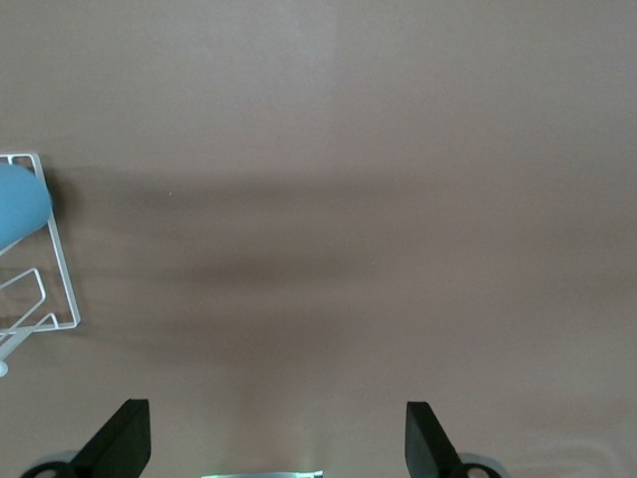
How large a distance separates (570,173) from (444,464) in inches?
22.61

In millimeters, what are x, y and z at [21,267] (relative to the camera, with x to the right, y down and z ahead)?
(-378, 36, 537)

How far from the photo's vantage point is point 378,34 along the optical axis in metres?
0.500

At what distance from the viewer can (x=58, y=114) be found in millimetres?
489

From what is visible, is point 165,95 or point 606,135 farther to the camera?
point 606,135

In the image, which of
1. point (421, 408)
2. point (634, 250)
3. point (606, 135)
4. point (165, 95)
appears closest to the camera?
point (421, 408)

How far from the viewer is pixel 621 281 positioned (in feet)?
2.105

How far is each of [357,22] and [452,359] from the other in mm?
482

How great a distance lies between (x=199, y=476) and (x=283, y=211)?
45.2 cm

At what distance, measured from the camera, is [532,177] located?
1.889 ft

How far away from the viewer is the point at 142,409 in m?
0.140

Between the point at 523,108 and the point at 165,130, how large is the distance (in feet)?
1.441

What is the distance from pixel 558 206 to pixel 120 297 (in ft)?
1.974

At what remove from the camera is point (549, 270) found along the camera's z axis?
0.623 metres

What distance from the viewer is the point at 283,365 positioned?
24.62 inches

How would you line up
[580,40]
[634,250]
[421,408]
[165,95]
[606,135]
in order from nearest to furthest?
[421,408] → [165,95] → [580,40] → [606,135] → [634,250]

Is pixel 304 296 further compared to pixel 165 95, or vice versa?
pixel 304 296

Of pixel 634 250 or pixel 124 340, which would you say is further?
pixel 634 250

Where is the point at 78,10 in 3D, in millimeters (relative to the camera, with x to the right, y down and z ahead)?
(-259, -247, 460)

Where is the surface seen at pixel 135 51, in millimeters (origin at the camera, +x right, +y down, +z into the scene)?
(-204, -209, 478)

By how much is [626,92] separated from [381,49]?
1.050 ft

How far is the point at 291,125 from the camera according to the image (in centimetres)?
52.2

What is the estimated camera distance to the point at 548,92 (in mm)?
543
